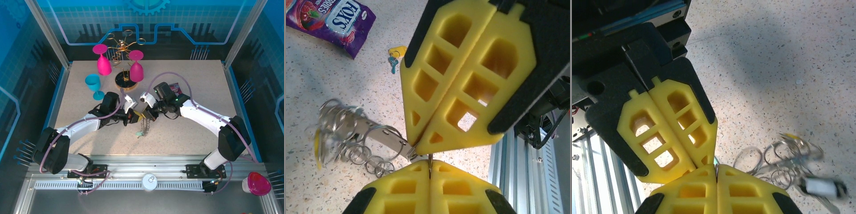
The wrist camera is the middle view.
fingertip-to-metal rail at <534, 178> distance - 32.8cm
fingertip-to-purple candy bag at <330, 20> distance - 28.0cm
